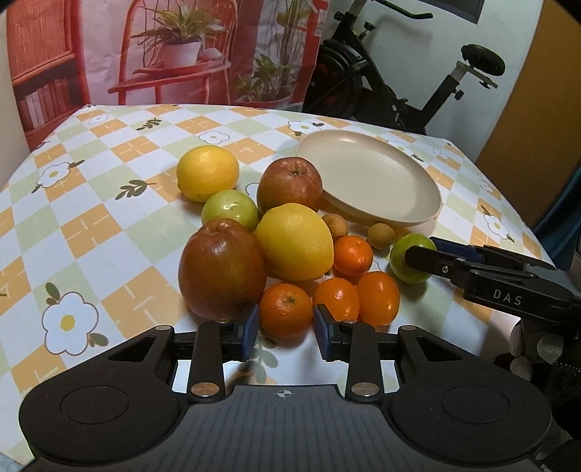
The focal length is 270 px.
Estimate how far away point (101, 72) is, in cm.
49.9
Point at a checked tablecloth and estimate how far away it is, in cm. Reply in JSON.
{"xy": [108, 203], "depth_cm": 24.1}
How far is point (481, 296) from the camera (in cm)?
13.9
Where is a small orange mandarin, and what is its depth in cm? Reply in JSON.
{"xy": [285, 310], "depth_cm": 16.8}
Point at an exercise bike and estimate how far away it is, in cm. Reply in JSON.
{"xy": [376, 82], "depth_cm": 106.4}
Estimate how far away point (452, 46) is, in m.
0.885
